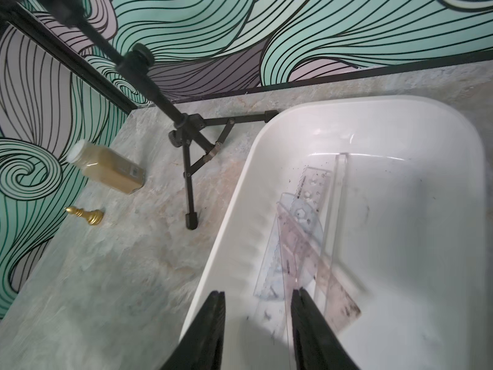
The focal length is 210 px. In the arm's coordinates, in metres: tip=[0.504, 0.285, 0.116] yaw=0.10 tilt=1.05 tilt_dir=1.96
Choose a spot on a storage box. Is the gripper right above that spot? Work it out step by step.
Storage box: at (402, 105)
Where the gripper would land: (313, 306)
Gap right in the picture ≈ 0.101 m
Gap up in the picture ≈ 0.133 m
Picture right, in the arm's axes = (cos(yaw), sin(yaw)) = (cos(0.10), sin(0.10)) = (0.995, 0.100)
Picture up, in the arm's axes = (-sin(yaw), cos(yaw)) = (-0.100, 0.995)
Move = gap right × picture right + gap up × picture up = 0.101 × (0.995, 0.100) + 0.133 × (-0.100, 0.995) = (0.087, 0.142) m
Target = tip + move = (0.504, 0.285) + (0.087, 0.142) = (0.591, 0.427) m
Distance to move = √(0.087² + 0.142²) = 0.167 m
Lined up (within 0.02 m)? 0.167 ≥ 0.02, so no
